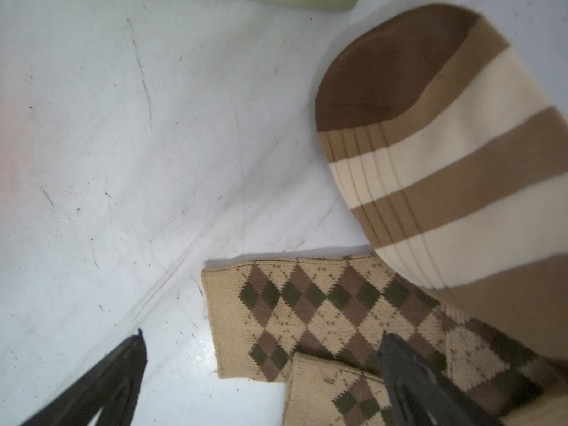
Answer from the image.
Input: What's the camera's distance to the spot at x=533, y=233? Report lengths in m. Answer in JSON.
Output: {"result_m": 0.111}
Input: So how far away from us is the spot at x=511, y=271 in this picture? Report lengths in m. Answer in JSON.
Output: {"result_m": 0.114}
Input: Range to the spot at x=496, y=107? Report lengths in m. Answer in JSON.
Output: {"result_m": 0.111}
